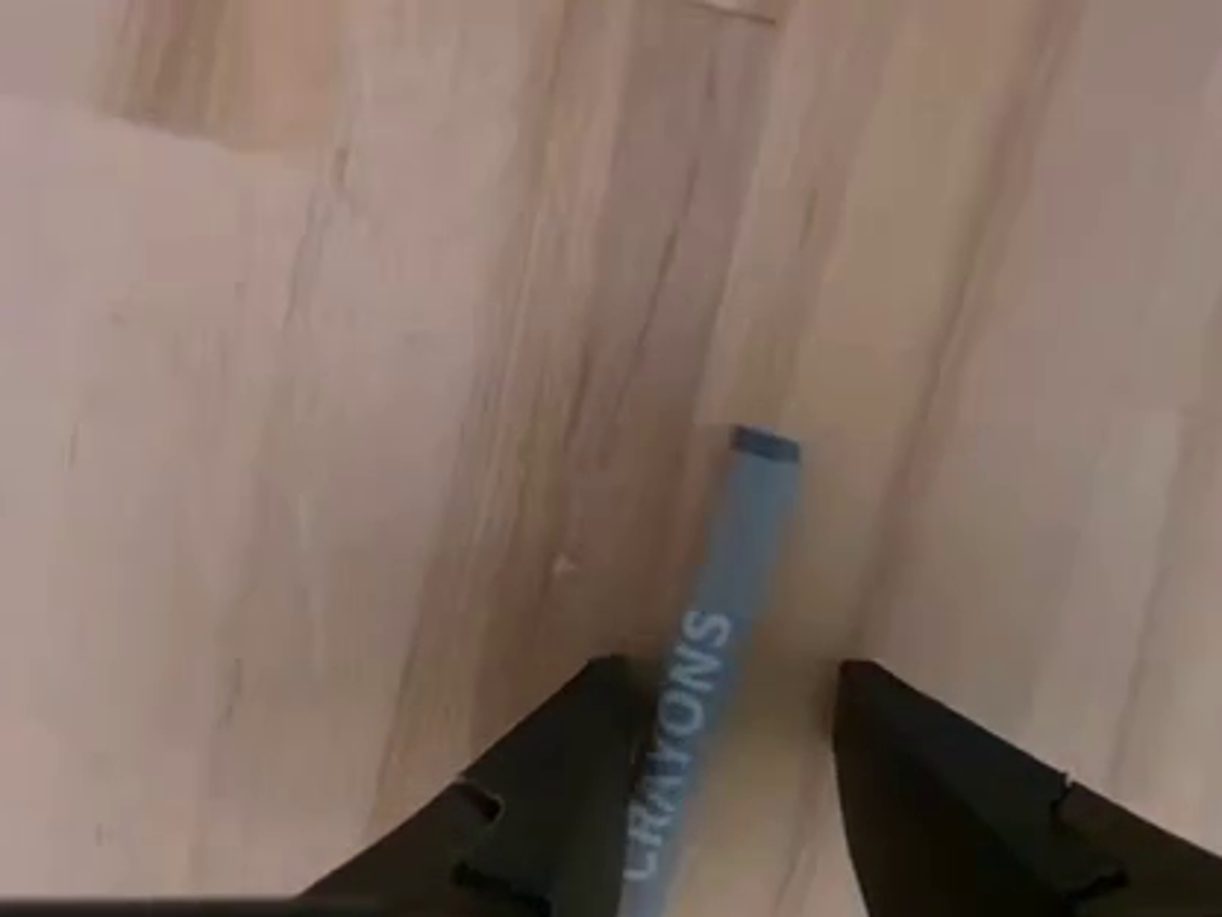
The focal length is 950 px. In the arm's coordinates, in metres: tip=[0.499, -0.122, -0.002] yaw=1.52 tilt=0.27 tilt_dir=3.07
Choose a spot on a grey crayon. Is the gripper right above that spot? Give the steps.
Grey crayon: pixel (688, 677)
Where the gripper would land: (741, 698)
Offset right in the picture ≈ -0.006 m
Offset up in the picture ≈ 0.005 m
Picture right, in the arm's axes = (cos(yaw), sin(yaw)) = (cos(1.52), sin(1.52)) = (0.051, 0.999)
Picture up, in the arm's axes = (-sin(yaw), cos(yaw)) = (-0.999, 0.051)
Move = offset right * picture right + offset up * picture up = -0.006 * (0.051, 0.999) + 0.005 * (-0.999, 0.051) = (-0.005, -0.006) m
New position = tip + move = (0.499, -0.122) + (-0.005, -0.006) = (0.494, -0.128) m
Distance to move = sqrt((-0.005)^2 + (-0.006)^2) = 0.008 m
Lined up (within 0.02 m)? 0.008 < 0.02, so yes
